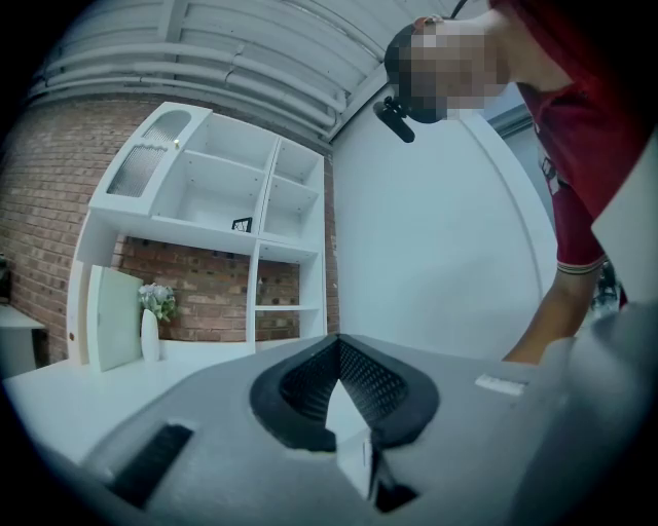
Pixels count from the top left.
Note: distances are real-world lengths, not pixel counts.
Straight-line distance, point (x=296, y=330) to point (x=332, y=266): 50.0 centimeters.
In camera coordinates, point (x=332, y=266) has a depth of 112.1 centimeters.
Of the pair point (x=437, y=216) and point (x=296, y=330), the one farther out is point (x=296, y=330).
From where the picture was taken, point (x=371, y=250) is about 90.4 centimeters away.
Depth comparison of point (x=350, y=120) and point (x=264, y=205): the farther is point (x=350, y=120).
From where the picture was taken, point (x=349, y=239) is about 107.8 centimeters away.
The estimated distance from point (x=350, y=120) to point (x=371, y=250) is 143.9 centimeters.
